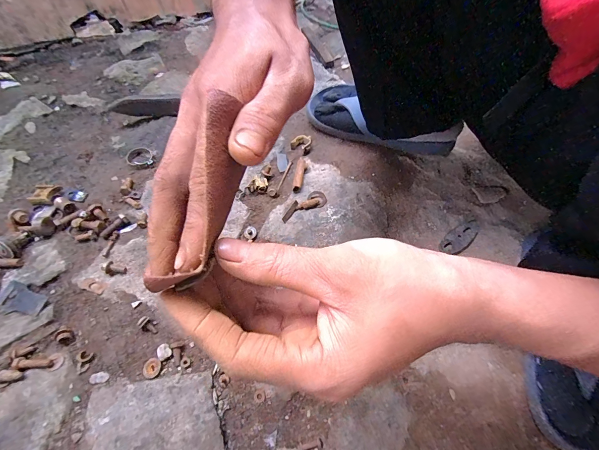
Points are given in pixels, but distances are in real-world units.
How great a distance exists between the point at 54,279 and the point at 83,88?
0.40 meters

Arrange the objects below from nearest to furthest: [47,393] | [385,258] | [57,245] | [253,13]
1. [385,258]
2. [253,13]
3. [47,393]
4. [57,245]

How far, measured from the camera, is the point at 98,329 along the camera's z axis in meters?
0.34

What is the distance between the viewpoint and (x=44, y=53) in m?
0.64

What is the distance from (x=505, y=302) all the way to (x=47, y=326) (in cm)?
43.0

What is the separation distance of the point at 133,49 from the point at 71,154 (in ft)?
1.05

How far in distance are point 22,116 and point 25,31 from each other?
29.5cm

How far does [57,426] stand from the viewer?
28.5 centimetres

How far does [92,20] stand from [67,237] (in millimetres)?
627

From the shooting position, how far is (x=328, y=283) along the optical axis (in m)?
0.13

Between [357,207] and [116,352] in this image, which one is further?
[357,207]

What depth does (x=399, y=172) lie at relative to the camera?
1.612 feet

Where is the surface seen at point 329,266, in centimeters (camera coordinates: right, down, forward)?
(1.3, 1.8, 12.7)

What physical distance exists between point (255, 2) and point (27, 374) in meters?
0.40

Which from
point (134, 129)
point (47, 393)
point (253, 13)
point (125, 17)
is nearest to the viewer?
point (253, 13)

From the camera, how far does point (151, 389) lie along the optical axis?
0.30 metres

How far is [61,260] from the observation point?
0.38 m

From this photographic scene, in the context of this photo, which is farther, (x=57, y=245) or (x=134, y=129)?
(x=134, y=129)

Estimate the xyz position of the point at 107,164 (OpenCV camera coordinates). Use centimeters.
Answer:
(-30.3, -9.6, 47.1)

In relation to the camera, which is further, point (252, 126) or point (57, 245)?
point (57, 245)

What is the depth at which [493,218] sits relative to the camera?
0.45 metres

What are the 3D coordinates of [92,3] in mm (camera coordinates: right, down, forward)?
(-487, -519, 703)

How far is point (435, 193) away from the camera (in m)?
0.47
